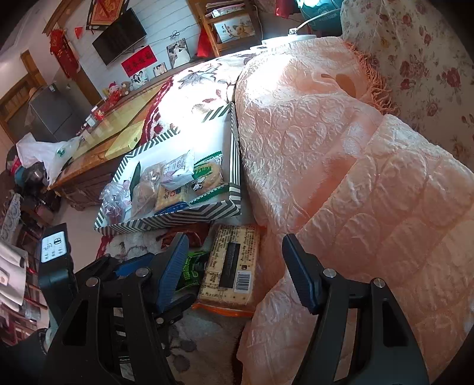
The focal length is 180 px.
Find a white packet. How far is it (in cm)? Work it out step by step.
Position in the image: (178, 171)
Edges: (160, 182), (193, 163)
Size in pixels = sqrt((193 - 160)**2 + (182 - 163)**2) = 38 px
Physical size ~ 5.6 cm
Distance = focal length * physical size / size in pixels = 180 * 5.6 / 38 = 26.5 cm
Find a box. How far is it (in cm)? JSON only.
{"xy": [216, 133], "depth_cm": 33.7}
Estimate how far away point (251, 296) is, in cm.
15.7
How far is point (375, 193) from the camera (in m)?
0.087
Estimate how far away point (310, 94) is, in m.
0.218
